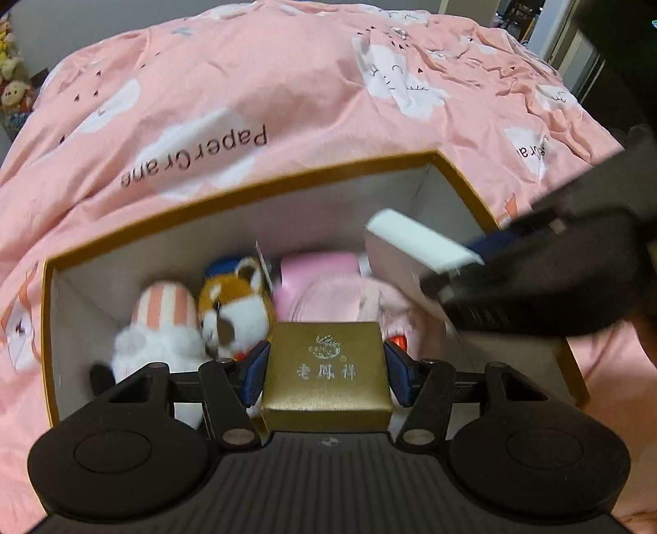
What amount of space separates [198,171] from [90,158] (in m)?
0.145

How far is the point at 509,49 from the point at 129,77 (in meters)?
1.008

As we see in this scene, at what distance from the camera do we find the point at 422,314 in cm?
22.1

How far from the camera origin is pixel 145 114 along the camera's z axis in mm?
280

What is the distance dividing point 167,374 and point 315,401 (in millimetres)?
59

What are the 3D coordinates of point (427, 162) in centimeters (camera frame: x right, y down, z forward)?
(7.7, -8.8, 22.1)

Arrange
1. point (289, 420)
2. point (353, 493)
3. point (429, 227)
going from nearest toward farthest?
point (353, 493) < point (289, 420) < point (429, 227)

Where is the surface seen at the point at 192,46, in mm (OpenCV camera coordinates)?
(-201, -333, 321)

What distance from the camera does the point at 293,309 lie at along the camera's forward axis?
20.5 cm

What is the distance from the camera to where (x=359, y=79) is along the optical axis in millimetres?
355

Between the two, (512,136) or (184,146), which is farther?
(512,136)

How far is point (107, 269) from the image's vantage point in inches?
6.62

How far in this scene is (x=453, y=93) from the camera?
0.444 meters

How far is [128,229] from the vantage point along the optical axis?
6.06 inches

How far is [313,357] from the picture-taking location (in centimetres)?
13.4

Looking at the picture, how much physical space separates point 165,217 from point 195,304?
78 millimetres

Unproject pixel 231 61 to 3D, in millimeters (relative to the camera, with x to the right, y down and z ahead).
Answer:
(-120, -260, 295)

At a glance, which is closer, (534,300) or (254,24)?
(534,300)

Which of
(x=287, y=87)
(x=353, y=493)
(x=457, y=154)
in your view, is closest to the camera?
(x=353, y=493)

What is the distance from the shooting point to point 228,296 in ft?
0.644

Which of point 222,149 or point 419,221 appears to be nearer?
point 419,221

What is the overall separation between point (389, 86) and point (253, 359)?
452 mm

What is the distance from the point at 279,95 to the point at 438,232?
0.226 metres
